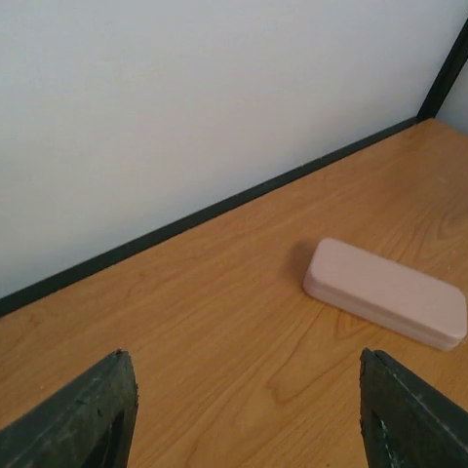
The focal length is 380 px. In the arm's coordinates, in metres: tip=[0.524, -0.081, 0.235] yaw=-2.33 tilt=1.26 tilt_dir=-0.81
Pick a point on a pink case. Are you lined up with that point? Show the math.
Pink case: at (371, 287)
Going straight down, the gripper lands: below the picture
Error right in the picture ≈ 0.157 m
Error up in the picture ≈ 0.203 m
Picture right, in the arm's axes = (cos(yaw), sin(yaw)) = (cos(-2.33), sin(-2.33)) = (-0.688, -0.725)
Picture up, in the arm's axes = (-sin(yaw), cos(yaw)) = (0.725, -0.688)
Move = error right × picture right + error up × picture up = 0.157 × (-0.688, -0.725) + 0.203 × (0.725, -0.688) = (0.039, -0.253) m
Goal = tip + move = (0.524, -0.081) + (0.039, -0.253) = (0.563, -0.334) m
Distance to move = √(0.039² + (-0.253)²) = 0.256 m
Lined up (within 0.02 m)? 0.256 ≥ 0.02, so no
